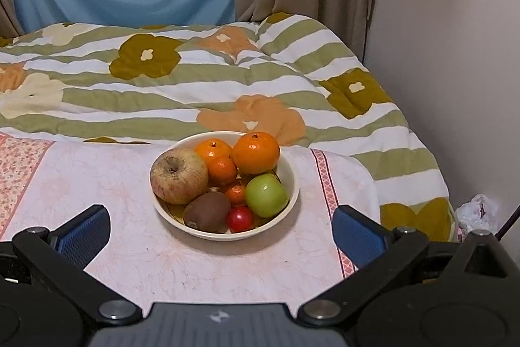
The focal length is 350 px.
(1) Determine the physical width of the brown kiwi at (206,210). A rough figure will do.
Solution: 52 millimeters.
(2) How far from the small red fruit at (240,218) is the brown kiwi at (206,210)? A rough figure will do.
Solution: 43 millimeters.
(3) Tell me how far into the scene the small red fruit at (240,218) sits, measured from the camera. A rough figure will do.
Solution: 409 millimeters.
